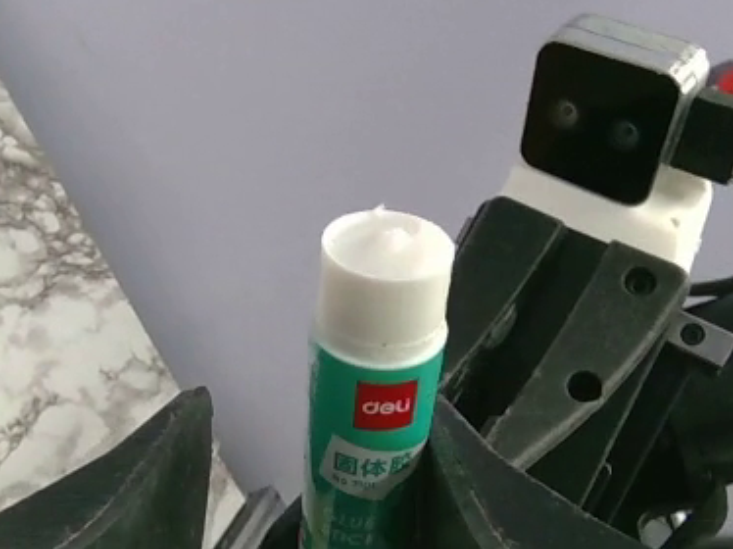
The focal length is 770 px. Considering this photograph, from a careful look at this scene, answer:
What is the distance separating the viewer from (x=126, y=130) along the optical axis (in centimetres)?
74.6

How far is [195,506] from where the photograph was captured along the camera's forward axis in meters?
0.13

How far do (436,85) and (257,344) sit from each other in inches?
12.23

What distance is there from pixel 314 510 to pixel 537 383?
7.4cm

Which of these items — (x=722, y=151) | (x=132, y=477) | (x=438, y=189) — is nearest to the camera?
(x=132, y=477)

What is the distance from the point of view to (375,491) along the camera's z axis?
11.9 centimetres

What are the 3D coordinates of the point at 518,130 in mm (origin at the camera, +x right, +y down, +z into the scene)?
(128, -121, 660)

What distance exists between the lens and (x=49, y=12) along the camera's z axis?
730 mm

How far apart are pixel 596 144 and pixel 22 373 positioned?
1.704 feet

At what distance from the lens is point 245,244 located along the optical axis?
75.1cm

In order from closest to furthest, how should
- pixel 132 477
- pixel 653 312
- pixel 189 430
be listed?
pixel 132 477
pixel 189 430
pixel 653 312

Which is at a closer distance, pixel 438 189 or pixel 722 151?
pixel 722 151

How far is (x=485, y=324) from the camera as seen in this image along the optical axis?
19.2 centimetres

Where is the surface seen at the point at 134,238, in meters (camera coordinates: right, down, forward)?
(-0.236, -0.036, 0.777)

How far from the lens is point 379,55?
2.198 feet

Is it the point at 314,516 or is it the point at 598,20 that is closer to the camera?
the point at 314,516

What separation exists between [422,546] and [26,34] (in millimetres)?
754

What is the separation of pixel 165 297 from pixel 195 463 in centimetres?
68.3

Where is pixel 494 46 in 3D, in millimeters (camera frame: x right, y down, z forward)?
(106, -188, 645)

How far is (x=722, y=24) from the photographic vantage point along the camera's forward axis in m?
0.60

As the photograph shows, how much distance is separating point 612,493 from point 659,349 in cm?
4.3

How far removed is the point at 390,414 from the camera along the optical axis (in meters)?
0.11

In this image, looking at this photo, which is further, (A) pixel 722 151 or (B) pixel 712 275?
(B) pixel 712 275
